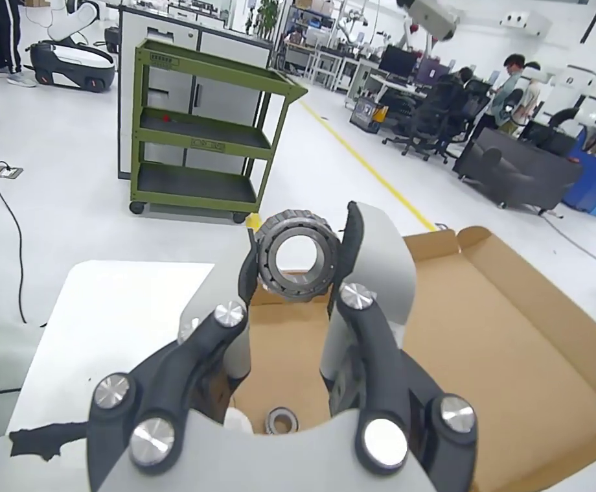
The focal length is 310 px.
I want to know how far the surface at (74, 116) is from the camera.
approx. 206.6 centimeters
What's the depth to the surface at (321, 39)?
approx. 465.3 centimeters
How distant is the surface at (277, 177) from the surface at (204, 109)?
approx. 73.2 centimeters
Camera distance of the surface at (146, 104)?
approx. 140.2 centimeters
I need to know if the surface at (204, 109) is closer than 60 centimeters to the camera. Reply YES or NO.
NO
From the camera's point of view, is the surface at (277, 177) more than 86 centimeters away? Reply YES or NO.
YES
